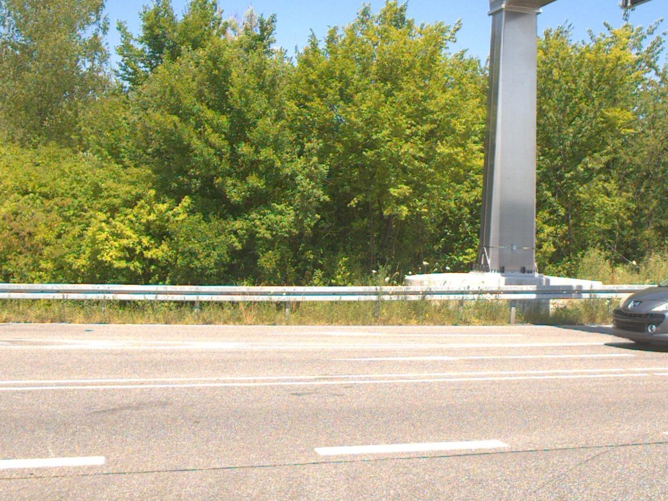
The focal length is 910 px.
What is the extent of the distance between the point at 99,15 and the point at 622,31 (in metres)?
17.9

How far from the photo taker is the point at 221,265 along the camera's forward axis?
22484mm

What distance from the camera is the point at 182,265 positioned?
69.4 ft

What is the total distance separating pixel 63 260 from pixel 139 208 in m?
2.61

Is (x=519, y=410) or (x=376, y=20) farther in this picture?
(x=376, y=20)

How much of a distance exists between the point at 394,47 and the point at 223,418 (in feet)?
55.9

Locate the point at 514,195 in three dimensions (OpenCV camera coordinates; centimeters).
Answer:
(465, -134, 2335)

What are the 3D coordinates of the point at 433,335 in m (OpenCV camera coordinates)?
(1.86, 1.52, 17.12)

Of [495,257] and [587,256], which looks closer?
[495,257]

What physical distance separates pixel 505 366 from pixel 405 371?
144 cm

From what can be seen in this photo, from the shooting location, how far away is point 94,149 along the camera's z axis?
91.4 ft

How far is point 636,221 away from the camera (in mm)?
30727

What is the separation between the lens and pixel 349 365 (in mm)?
11918

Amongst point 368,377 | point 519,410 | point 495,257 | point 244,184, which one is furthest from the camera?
point 495,257

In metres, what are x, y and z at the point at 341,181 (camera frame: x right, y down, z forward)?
(0.19, -1.68, 23.31)

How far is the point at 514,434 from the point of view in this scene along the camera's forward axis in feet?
24.2

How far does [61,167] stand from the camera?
25.9 m

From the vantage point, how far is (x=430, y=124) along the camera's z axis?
23419 mm

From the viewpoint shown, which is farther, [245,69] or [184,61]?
[184,61]

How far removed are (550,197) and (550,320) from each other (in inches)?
327

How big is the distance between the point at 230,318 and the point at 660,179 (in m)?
16.6

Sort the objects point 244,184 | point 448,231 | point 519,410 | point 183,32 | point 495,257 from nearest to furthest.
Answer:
1. point 519,410
2. point 244,184
3. point 495,257
4. point 183,32
5. point 448,231

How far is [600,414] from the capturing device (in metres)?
8.29
